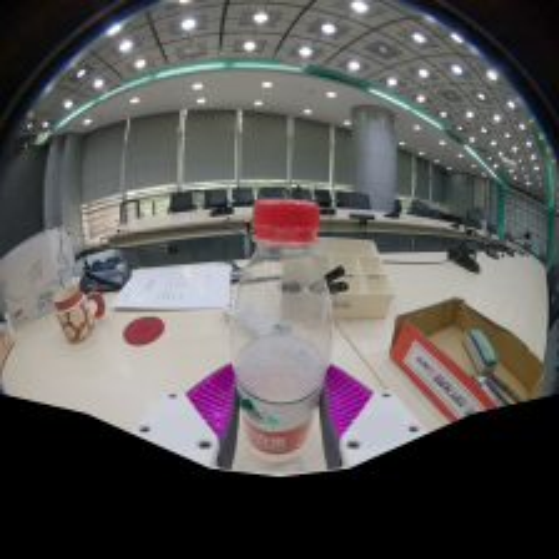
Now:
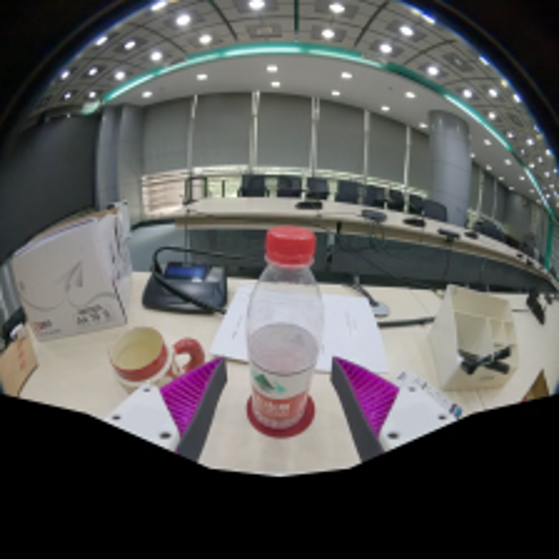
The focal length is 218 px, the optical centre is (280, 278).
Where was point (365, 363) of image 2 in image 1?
[209, 301]
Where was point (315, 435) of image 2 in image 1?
[158, 343]
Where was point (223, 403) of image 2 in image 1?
[112, 330]
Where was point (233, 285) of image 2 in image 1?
[136, 272]
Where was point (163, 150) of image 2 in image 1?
[99, 177]
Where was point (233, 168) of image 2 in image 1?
[163, 188]
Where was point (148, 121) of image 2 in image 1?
[87, 148]
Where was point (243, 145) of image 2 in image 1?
[171, 165]
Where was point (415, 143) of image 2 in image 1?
[339, 141]
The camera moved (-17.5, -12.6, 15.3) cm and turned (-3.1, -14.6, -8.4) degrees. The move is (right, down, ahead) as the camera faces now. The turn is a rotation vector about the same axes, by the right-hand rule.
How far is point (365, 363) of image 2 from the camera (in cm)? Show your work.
In image 1: (209, 301)
Lens distortion: too large to triangulate
Estimated depth ≈ 31.4 cm
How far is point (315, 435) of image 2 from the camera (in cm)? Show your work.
In image 1: (158, 343)
Lens distortion: too large to triangulate
Estimated depth ≈ 21.2 cm
